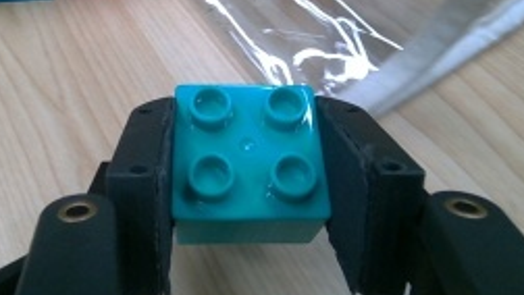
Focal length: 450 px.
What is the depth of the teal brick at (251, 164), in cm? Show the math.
Actual span ≈ 3.4 cm
Edge pixels: (251, 86), (251, 242)
Span in the image = 242 - 86 = 156 px
Depth = focal length * actual span / span in the image = 450 * 3.4 / 156 = 9.8 cm
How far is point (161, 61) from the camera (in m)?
0.161
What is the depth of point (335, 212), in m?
0.085
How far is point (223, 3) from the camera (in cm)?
17.9
